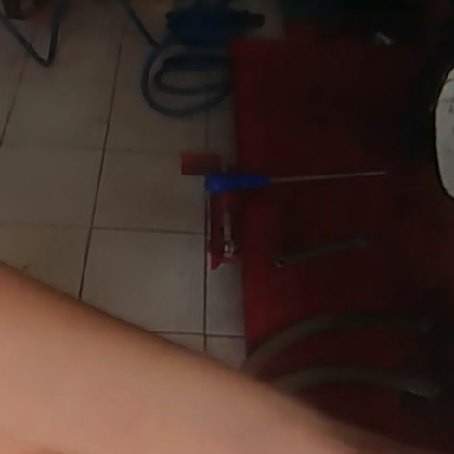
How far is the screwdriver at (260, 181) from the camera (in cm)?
85.5
